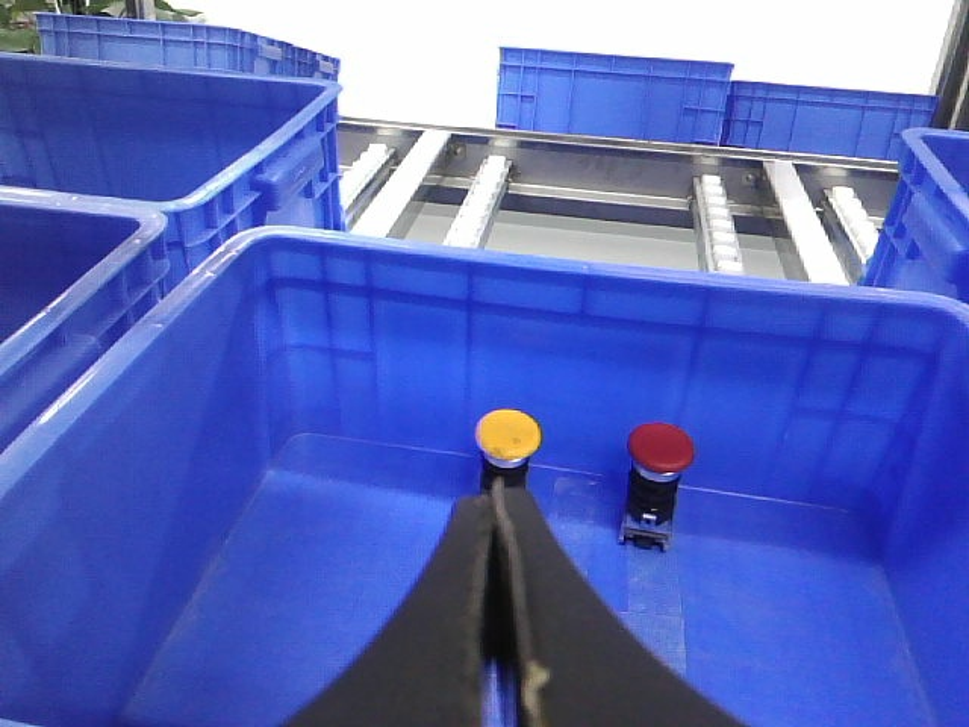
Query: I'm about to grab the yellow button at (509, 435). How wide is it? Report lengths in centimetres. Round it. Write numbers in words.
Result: four centimetres
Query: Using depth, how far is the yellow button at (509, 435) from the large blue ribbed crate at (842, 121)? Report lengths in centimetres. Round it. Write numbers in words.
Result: one hundred twenty-four centimetres
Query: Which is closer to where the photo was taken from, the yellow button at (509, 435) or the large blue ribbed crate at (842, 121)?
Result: the yellow button
